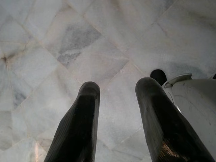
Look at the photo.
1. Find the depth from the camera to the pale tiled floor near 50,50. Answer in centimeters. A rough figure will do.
70 centimeters
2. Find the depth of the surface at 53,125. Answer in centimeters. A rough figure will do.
73 centimeters
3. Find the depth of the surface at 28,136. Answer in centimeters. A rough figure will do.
78 centimeters
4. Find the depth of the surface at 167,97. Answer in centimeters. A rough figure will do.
8 centimeters
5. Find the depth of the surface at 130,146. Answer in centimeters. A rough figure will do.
64 centimeters
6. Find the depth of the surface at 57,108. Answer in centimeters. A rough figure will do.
71 centimeters
